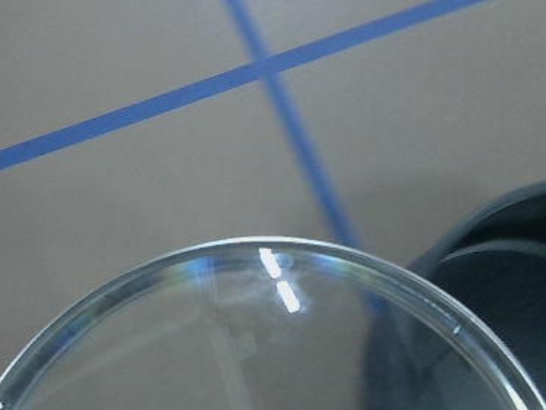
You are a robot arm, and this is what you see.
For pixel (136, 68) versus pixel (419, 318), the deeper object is pixel (136, 68).
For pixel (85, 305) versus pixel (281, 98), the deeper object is pixel (281, 98).
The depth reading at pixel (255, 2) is 0.37 meters.
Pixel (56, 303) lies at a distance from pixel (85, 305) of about 0.12 meters.
